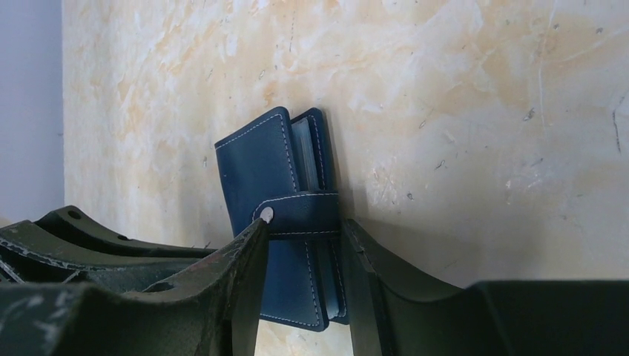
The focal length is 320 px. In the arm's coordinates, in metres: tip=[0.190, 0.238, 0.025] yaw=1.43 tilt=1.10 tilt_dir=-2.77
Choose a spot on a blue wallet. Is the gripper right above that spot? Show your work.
Blue wallet: pixel (274, 156)
Where the gripper would land: (306, 224)
Gap right in the picture ≈ -0.017 m
Gap up in the picture ≈ 0.032 m
Picture right, in the arm's axes = (cos(yaw), sin(yaw)) = (cos(1.43), sin(1.43)) = (0.140, 0.990)
Picture up, in the arm's axes = (-sin(yaw), cos(yaw)) = (-0.990, 0.140)
Move = gap right * picture right + gap up * picture up = -0.017 * (0.140, 0.990) + 0.032 * (-0.990, 0.140) = (-0.034, -0.012) m
Goal = tip + move = (0.190, 0.238) + (-0.034, -0.012) = (0.156, 0.226) m
Distance to move = sqrt((-0.034)^2 + (-0.012)^2) = 0.036 m
Lined up (within 0.02 m)? 0.036 >= 0.02, so no
